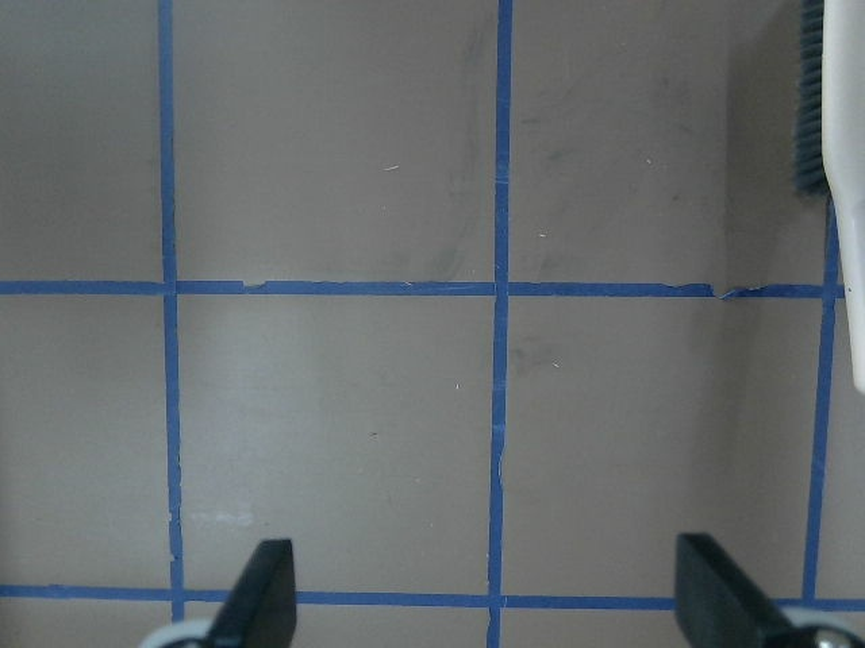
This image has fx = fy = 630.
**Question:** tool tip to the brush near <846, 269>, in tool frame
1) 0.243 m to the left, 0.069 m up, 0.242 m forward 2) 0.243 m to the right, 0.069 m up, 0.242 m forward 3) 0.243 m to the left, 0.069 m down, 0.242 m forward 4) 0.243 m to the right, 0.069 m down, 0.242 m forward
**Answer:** 2

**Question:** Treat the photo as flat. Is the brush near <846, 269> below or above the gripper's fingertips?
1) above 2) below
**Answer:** 1

